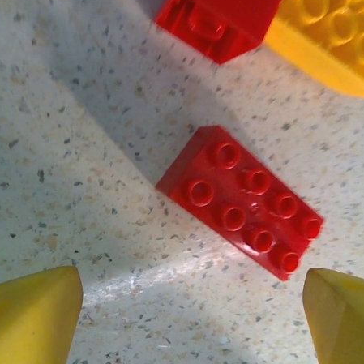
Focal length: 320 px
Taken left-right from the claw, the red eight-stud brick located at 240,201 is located 1.8 centimeters to the right.
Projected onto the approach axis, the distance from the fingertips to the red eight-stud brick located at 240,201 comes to 3.2 centimeters.
